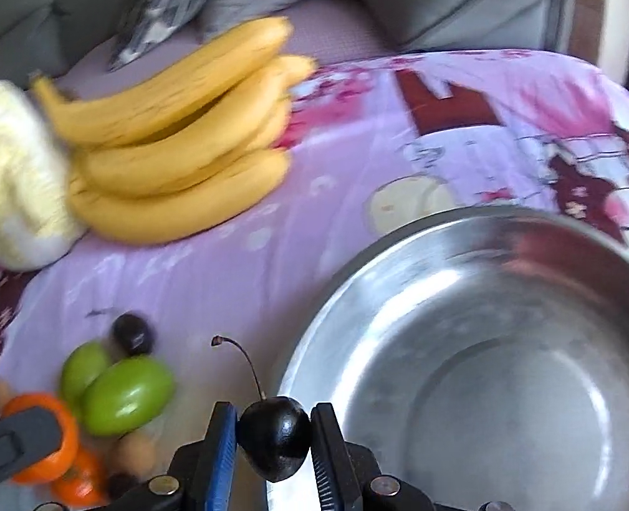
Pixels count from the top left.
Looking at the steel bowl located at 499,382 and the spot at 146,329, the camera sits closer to the steel bowl located at 499,382.
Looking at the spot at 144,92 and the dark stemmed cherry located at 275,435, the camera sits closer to the dark stemmed cherry located at 275,435.
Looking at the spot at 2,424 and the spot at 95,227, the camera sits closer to the spot at 2,424.
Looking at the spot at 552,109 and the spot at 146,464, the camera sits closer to the spot at 146,464.
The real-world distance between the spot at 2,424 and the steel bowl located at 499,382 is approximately 213 mm.
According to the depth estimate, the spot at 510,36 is 378 mm from the camera.
